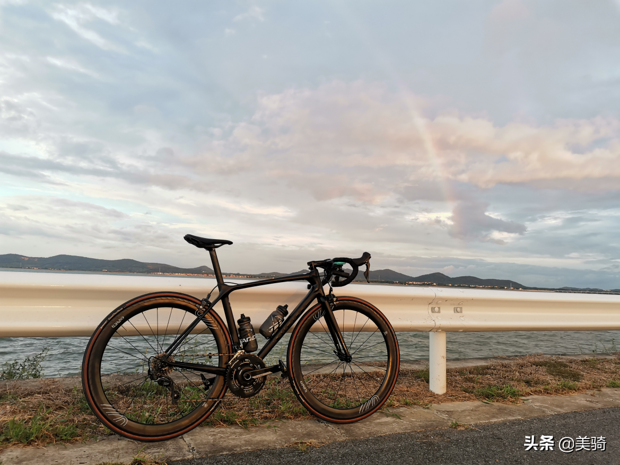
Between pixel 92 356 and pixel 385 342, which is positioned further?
pixel 385 342

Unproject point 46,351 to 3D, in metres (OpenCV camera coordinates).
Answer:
(-3.19, 1.45, 4.63)

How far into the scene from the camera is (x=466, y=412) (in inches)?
127

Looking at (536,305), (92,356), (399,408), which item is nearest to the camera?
(92,356)

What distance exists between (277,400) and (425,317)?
156 centimetres

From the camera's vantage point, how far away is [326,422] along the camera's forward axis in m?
2.94

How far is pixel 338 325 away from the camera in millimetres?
3374

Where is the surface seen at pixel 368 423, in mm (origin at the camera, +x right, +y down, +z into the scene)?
(452, 1474, 2938)

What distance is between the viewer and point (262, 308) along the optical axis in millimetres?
3269

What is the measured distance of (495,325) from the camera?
12.8 ft

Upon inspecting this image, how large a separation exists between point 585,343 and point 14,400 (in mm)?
8730

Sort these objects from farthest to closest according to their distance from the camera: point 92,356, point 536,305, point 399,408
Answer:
point 536,305
point 399,408
point 92,356

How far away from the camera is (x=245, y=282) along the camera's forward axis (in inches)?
121

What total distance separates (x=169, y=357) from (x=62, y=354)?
3082 millimetres

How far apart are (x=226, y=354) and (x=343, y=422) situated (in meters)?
1.04

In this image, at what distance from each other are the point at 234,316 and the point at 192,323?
48 centimetres

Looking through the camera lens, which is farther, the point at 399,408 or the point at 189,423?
the point at 399,408

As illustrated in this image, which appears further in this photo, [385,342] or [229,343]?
[385,342]

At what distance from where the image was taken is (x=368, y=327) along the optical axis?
3431 millimetres

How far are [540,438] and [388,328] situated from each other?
51.6 inches

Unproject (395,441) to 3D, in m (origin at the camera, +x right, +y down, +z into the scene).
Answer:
(0.58, 1.42, 2.58)

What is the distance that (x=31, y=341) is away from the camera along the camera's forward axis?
548 centimetres

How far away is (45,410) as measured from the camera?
267 cm
